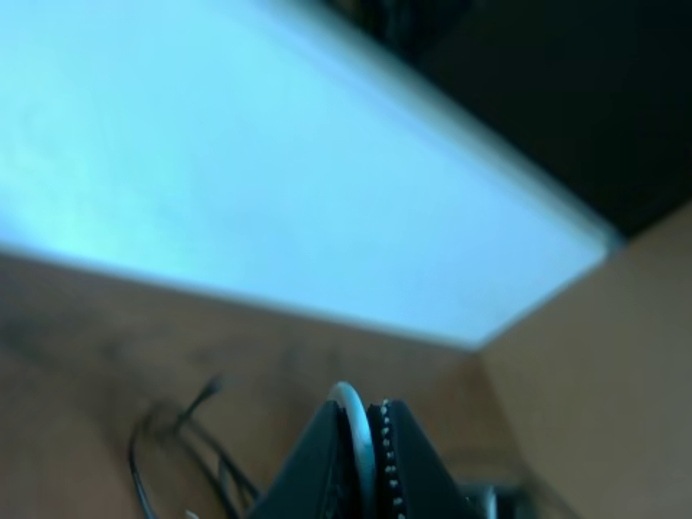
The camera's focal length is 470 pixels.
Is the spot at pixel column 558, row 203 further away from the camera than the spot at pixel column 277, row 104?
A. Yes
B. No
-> A.
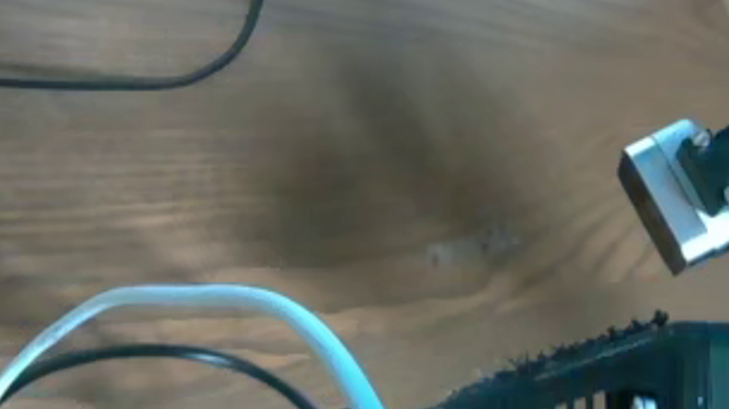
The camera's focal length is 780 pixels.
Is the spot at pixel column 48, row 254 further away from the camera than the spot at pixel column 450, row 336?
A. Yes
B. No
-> B.
